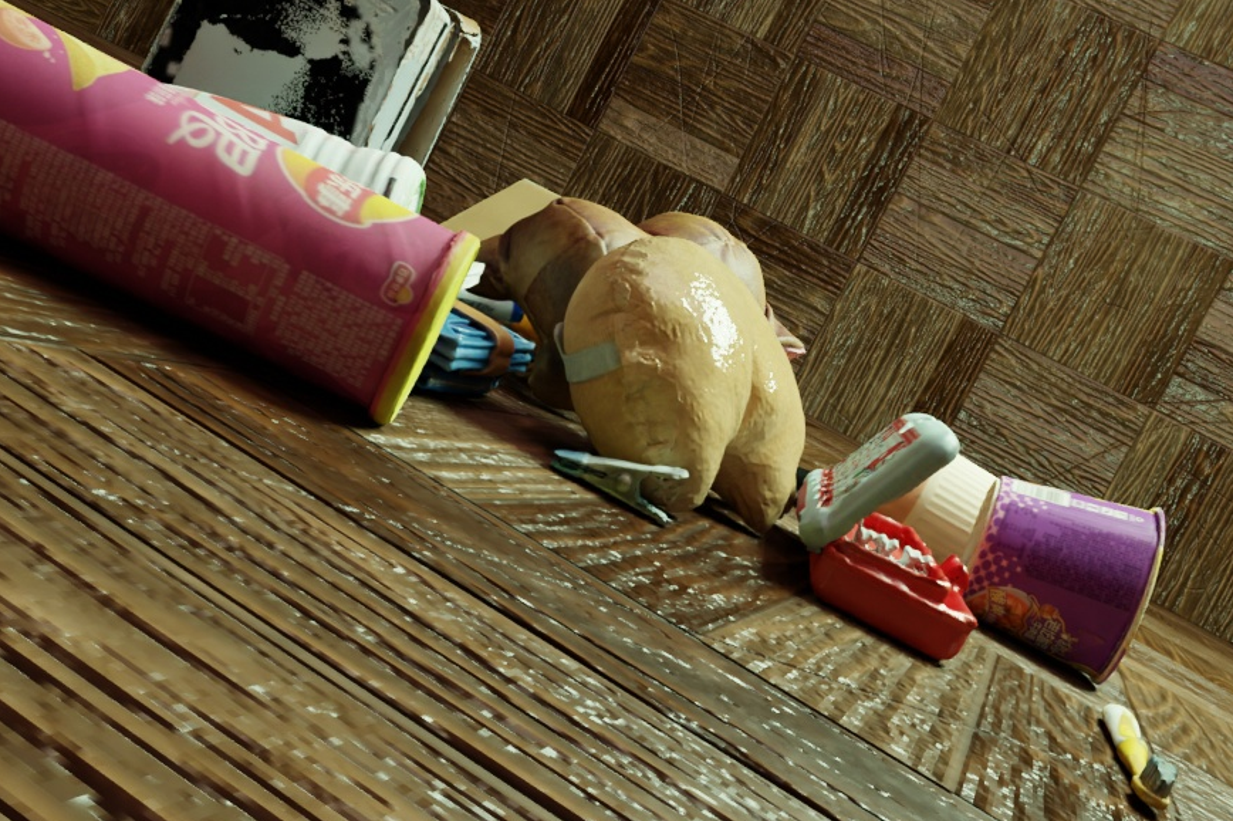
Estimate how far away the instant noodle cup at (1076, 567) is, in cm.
77.6
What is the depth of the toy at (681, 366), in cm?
65.6
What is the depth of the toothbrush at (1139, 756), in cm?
56.1
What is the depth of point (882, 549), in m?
0.595
